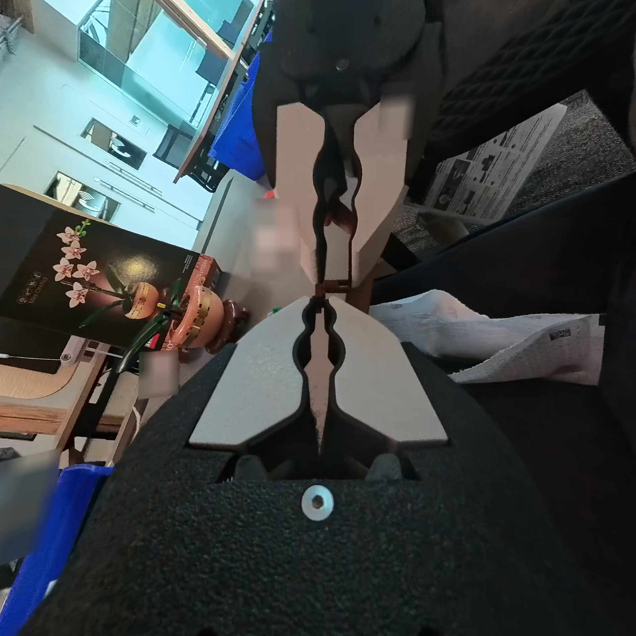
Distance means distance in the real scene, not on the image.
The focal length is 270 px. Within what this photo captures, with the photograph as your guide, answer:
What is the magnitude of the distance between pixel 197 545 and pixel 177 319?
1.068 feet

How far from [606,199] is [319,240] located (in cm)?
25.3

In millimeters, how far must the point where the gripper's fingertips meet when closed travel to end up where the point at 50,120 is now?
5996

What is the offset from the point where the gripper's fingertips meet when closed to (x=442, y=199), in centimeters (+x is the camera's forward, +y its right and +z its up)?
(60.1, 34.6, 32.1)

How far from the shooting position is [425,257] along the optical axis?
100.2cm

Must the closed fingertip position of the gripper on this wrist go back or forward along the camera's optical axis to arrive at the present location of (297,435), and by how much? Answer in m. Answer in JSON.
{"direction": "back", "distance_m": 0.071}

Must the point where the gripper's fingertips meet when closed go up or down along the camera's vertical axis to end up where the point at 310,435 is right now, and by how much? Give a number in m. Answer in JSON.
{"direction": "down", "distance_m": 0.096}

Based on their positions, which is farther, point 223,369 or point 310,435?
point 310,435

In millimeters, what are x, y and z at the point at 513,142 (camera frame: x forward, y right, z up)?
(671, 492, 442)

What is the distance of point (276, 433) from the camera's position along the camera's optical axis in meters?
0.067

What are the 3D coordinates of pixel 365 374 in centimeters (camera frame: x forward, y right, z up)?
(8.3, 1.5, -1.7)

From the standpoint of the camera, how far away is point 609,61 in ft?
0.672

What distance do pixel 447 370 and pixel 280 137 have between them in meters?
0.207

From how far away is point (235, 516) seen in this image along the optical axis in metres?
0.048

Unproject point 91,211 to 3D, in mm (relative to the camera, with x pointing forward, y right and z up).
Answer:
(4038, -3431, 1617)

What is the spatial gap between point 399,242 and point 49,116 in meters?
5.896

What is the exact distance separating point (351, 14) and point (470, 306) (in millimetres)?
230

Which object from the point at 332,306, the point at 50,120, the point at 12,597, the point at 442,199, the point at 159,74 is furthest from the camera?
the point at 159,74

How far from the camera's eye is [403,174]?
127mm

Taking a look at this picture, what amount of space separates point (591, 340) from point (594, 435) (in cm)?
6.7

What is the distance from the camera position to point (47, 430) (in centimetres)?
207.0

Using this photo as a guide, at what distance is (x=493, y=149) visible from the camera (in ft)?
2.217

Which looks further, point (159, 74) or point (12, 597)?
point (159, 74)

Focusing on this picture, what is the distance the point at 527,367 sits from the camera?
19.4 centimetres

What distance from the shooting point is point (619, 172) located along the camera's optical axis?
0.692 m

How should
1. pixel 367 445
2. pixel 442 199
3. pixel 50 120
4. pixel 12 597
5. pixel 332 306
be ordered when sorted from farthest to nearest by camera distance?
1. pixel 50 120
2. pixel 442 199
3. pixel 12 597
4. pixel 332 306
5. pixel 367 445

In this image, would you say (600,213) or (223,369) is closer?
(223,369)
